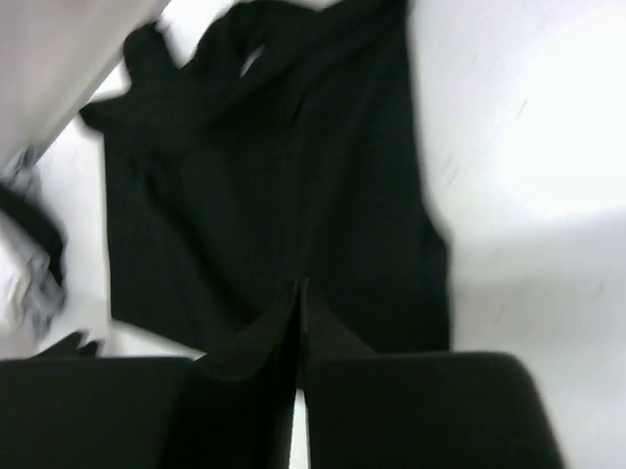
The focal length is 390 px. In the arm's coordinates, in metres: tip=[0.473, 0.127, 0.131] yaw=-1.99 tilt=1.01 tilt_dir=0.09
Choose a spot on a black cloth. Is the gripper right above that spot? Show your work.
Black cloth: pixel (268, 178)
Going straight down, the gripper lands at: (411, 263)
Gap right in the picture ≈ -0.114 m
Gap up in the picture ≈ 0.059 m
Picture right, in the arm's axes = (cos(yaw), sin(yaw)) = (cos(-1.99), sin(-1.99)) = (-0.407, -0.913)
Picture up, in the arm's axes = (-sin(yaw), cos(yaw)) = (0.913, -0.407)
Move = gap right · picture right + gap up · picture up = -0.114 · (-0.407, -0.913) + 0.059 · (0.913, -0.407) = (0.100, 0.080) m
Goal = tip + move = (0.473, 0.127) + (0.100, 0.080) = (0.573, 0.207) m
Length of the move = √(0.100² + 0.080²) = 0.128 m
Lined up (within 0.02 m)? 0.128 ≥ 0.02, so no
